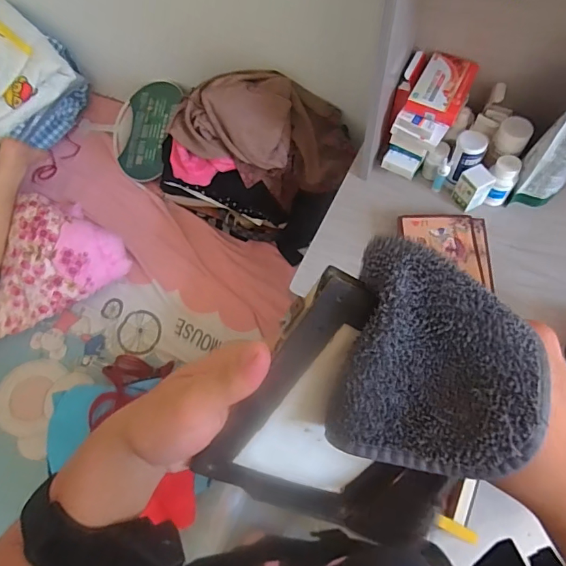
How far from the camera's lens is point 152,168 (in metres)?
1.168

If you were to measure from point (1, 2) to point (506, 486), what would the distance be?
4.804 feet

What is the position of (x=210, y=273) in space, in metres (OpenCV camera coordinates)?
(-0.167, -0.022, 1.035)

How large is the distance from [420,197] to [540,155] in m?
0.199

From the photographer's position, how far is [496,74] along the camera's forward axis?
77.2 cm

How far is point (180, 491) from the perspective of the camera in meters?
0.750

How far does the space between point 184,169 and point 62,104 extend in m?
0.519

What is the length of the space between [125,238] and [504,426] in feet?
3.344

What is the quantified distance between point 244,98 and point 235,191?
0.193 m

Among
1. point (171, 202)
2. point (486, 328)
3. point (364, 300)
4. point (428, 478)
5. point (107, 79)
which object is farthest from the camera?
point (107, 79)

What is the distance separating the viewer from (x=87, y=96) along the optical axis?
4.158 ft

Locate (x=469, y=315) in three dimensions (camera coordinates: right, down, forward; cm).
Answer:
(8.5, 1.5, 20.5)

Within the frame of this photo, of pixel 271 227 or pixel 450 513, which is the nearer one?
pixel 450 513

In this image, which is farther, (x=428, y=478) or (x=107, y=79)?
(x=107, y=79)

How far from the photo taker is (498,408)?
20.2 cm

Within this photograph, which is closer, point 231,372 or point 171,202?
point 231,372

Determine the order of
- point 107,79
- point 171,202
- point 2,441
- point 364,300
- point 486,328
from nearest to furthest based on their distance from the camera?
point 486,328 → point 364,300 → point 2,441 → point 171,202 → point 107,79

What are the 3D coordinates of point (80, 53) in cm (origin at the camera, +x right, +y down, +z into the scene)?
(-63.6, -72.0, 140.3)

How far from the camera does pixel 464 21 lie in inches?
29.97

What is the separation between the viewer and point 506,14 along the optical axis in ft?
2.416

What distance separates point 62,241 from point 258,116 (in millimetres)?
507

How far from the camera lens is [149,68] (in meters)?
1.546

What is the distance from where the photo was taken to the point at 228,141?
90.1 centimetres
